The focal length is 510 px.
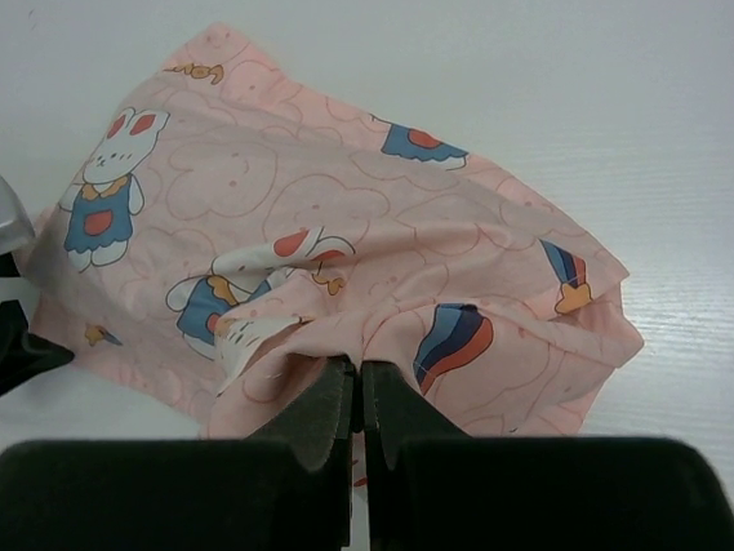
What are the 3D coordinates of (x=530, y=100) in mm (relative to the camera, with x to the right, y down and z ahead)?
(112, -119, 349)

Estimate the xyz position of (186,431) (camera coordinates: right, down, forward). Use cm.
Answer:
(-13.4, 11.6, 38.4)

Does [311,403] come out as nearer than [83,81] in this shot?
Yes

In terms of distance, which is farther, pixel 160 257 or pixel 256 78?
pixel 256 78

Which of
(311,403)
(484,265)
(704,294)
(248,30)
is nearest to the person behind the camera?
(311,403)

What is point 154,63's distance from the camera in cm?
44.1

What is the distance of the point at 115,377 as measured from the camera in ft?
1.268

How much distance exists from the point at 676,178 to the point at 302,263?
9.75 inches

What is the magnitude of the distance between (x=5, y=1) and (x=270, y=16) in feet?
0.964

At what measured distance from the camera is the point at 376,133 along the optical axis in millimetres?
351

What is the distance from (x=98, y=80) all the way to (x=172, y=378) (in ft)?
0.924

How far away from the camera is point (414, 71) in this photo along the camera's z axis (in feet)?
1.225

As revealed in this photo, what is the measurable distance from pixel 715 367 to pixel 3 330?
0.441m

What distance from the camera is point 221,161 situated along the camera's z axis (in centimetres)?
31.5

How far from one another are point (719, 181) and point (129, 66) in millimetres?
465

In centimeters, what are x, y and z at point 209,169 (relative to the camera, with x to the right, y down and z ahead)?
(-9.6, -6.5, 31.3)

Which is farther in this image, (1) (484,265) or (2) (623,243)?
(2) (623,243)

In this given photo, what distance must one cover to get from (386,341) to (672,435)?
256 mm

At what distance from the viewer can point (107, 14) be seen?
46.5cm

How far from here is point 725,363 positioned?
0.307m

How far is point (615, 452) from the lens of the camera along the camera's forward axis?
0.036 meters

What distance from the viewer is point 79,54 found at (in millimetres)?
466

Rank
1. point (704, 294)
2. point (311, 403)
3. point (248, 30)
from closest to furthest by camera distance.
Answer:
point (311, 403)
point (704, 294)
point (248, 30)
